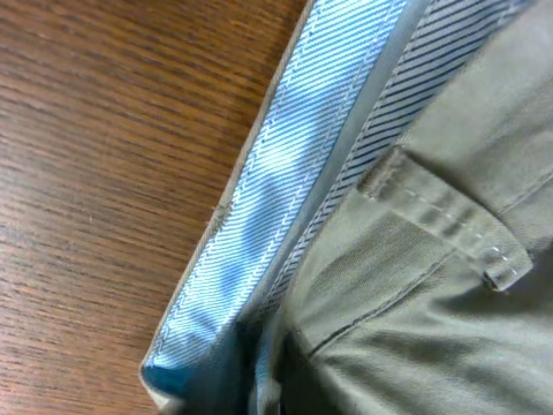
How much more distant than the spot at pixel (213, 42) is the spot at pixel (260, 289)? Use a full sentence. The offset in depth of the spot at pixel (260, 289) relative to the spot at pixel (213, 42) is 2.3 centimeters.
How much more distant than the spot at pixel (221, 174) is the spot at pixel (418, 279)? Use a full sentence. The offset in depth of the spot at pixel (418, 279) relative to the spot at pixel (221, 174) is 2.2 centimeters.
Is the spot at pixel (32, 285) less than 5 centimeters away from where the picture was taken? No.
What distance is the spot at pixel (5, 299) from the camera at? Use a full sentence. From the lens, the spot at pixel (5, 299) is about 9.0 centimeters away.
